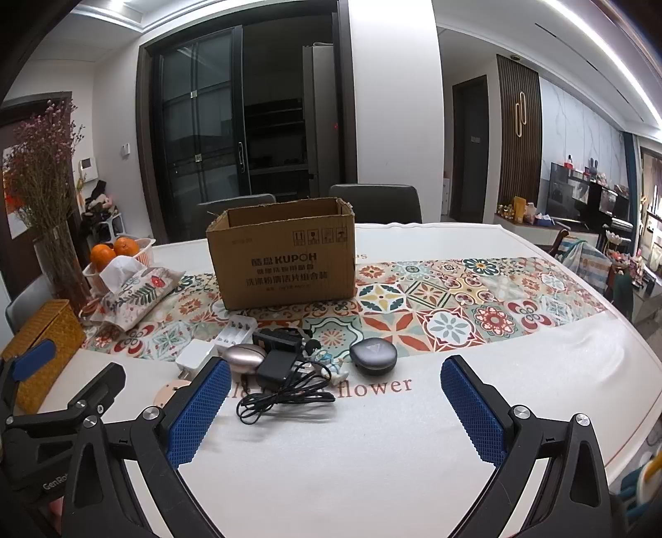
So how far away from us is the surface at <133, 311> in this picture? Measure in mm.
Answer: about 370 mm
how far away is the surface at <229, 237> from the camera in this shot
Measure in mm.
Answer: about 354 mm
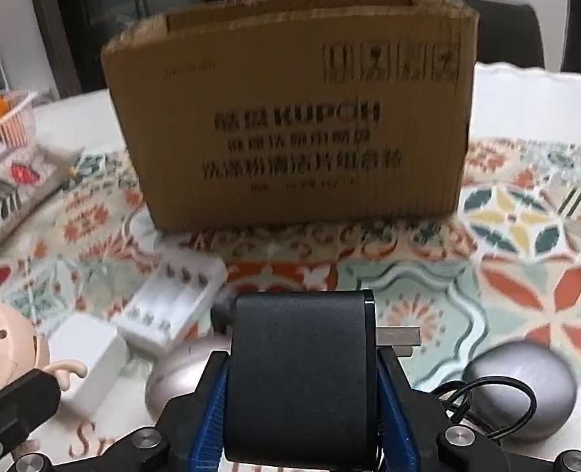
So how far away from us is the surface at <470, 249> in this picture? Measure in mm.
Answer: about 260 mm
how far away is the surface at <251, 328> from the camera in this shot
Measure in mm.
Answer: about 110 mm
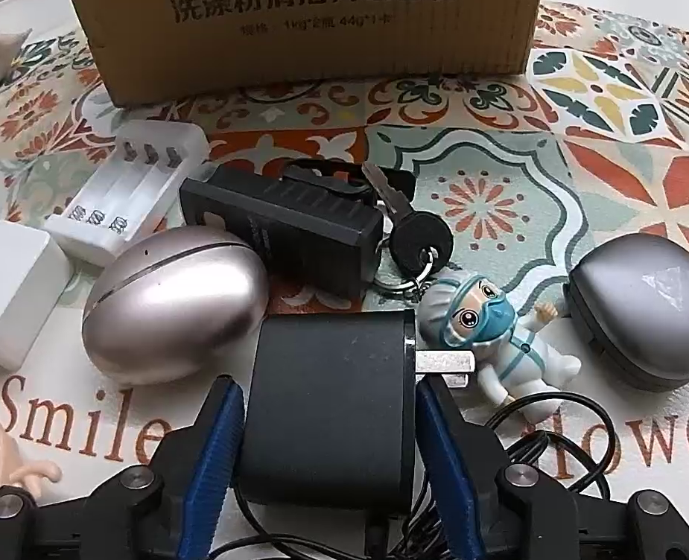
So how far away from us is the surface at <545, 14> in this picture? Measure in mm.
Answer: about 278 mm
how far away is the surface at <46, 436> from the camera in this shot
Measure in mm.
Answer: about 128 mm
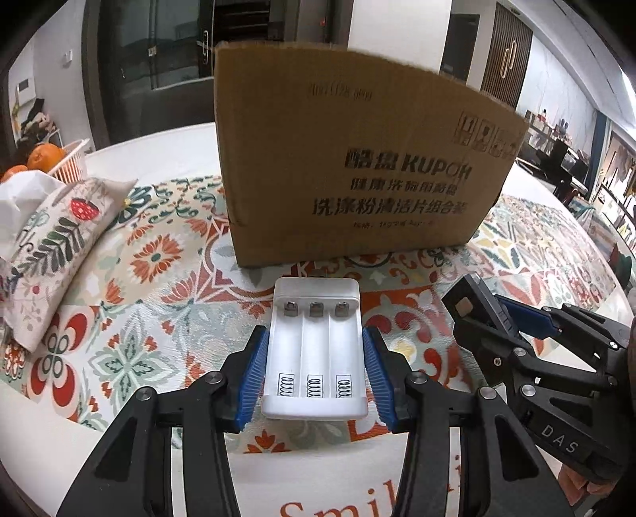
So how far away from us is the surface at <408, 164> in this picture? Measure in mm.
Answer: about 133 mm
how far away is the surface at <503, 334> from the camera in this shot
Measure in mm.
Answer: about 98 mm
